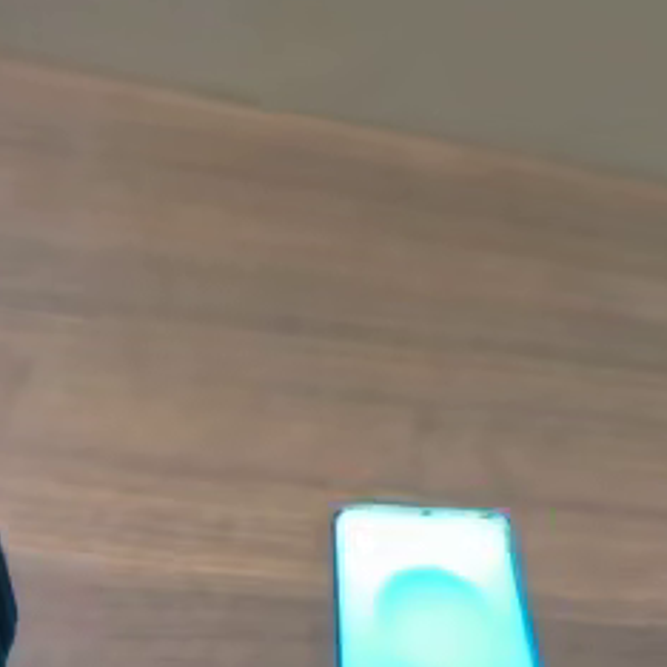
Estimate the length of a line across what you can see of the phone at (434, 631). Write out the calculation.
Physical size ≈ 6.9 cm
Edges: (337, 631), (531, 631)
Apparent size = 531 - 337 = 194 px
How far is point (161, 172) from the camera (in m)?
0.523
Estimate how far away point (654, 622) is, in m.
0.352
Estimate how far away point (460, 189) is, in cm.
60.0
